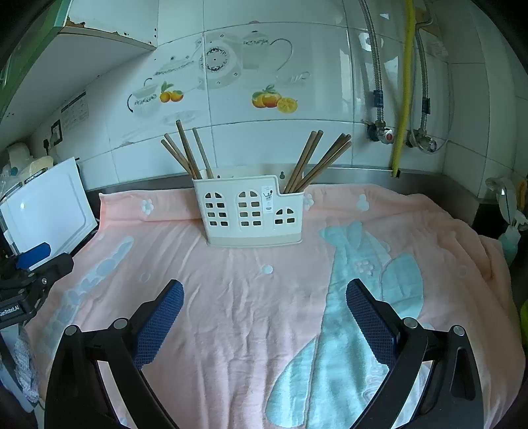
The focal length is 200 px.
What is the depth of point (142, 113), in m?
0.40
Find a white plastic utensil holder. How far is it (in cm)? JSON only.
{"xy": [251, 214], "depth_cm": 35.8}
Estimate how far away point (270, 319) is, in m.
0.25
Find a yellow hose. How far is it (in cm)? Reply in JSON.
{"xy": [404, 89], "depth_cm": 29.7}
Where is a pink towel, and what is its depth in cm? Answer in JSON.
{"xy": [238, 297], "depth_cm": 29.0}
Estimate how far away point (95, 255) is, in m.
0.38
